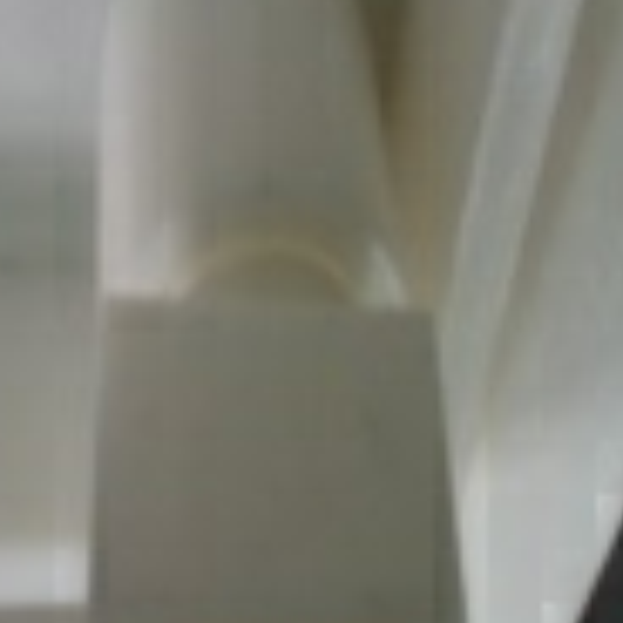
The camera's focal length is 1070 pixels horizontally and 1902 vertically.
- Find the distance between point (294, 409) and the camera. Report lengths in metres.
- about 0.100 meters
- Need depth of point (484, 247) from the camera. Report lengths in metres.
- about 0.114 meters
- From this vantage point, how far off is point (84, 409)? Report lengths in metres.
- about 0.139 meters
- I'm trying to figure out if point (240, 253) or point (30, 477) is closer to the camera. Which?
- point (240, 253)
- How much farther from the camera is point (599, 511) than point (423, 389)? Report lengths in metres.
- about 0.034 meters
